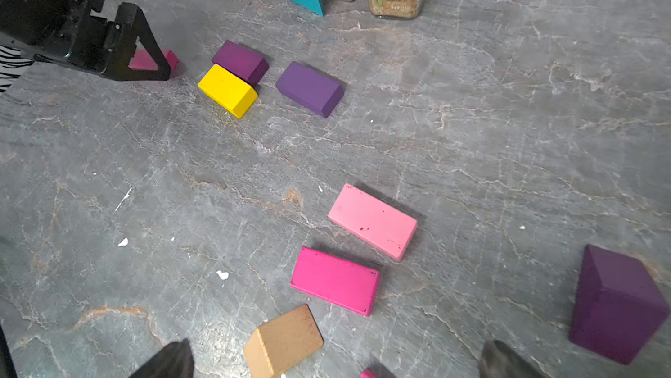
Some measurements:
how long is the thing, the purple block seen at (622,307)
I need it in centimeters. No need to be exact. Digits only.
6

Give me the depth of the purple block seen at (622,307). I need it in centimeters. No need to be exact. Digits only.
16

